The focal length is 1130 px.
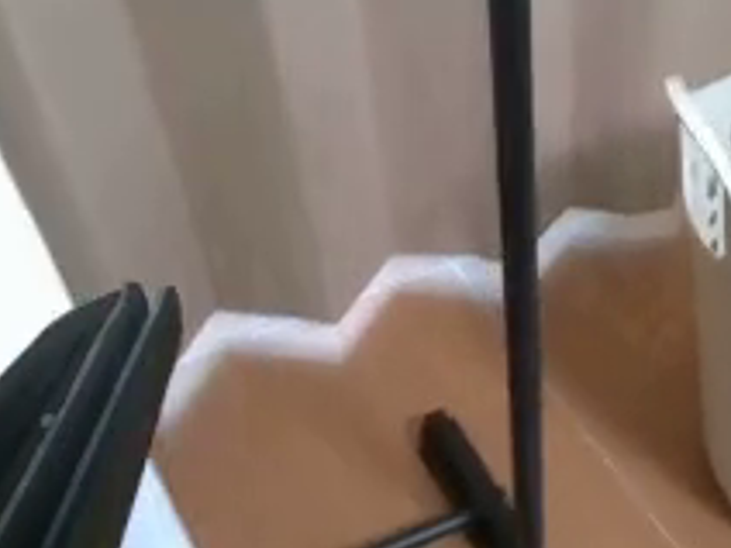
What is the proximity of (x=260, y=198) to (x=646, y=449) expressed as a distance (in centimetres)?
44.0

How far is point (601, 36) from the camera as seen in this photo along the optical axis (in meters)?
1.162

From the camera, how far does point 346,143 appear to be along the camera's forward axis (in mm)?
1120

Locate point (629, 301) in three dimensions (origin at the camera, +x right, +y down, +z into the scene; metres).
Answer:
(0.291, 0.030, 1.222)

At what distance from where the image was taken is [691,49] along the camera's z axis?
121.3cm

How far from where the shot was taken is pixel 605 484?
3.371 ft

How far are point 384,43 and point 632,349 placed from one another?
0.400 metres

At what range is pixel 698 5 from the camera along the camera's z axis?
1178 mm

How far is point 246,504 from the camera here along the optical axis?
106.5cm

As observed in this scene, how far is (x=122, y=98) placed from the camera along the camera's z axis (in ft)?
3.288

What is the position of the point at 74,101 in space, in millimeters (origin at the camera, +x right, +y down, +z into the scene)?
(-231, -137, 962)

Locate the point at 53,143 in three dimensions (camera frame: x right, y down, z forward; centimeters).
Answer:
(-24.7, -10.3, 95.6)

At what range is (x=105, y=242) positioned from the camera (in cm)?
103.6

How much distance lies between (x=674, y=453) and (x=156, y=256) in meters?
0.523

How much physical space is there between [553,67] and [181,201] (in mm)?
395

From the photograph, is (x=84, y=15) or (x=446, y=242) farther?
(x=446, y=242)

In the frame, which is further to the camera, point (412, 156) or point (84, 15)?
point (412, 156)

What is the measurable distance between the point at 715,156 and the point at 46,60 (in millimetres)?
521

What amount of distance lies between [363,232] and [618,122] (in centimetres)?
30.9

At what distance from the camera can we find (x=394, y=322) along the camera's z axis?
124.0 centimetres
